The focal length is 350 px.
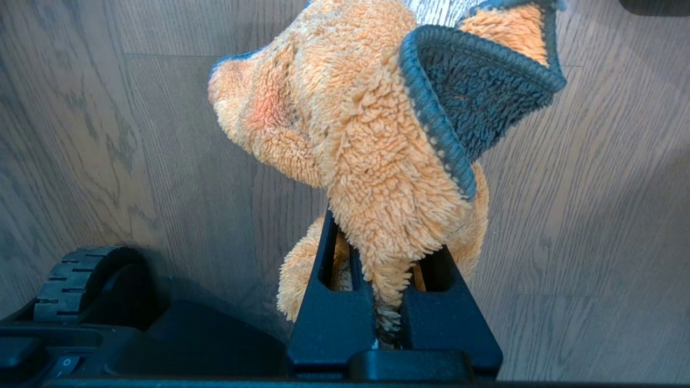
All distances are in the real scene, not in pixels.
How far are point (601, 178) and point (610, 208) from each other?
0.145ft

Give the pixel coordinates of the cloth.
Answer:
(372, 145)

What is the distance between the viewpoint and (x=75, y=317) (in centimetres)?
36.9

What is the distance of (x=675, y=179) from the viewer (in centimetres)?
39.2

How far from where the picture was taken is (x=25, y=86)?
39.9 cm

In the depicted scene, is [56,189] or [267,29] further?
[56,189]

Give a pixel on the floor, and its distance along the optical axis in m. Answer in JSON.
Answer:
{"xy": [593, 215], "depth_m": 0.415}

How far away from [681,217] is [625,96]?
0.178 metres

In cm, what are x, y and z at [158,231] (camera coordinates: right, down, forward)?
(-25.7, 4.7, 47.6)

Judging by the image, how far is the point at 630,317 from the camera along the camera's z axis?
47.7cm

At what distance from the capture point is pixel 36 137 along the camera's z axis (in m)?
0.426

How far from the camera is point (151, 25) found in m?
0.364

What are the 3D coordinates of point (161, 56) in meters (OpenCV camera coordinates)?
(-0.201, -0.156, 0.377)

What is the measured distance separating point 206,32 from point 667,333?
0.719 m

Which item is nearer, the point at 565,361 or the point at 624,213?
the point at 624,213

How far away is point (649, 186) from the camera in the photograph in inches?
15.60

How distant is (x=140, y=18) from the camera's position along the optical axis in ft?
1.184

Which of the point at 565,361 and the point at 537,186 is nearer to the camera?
the point at 537,186
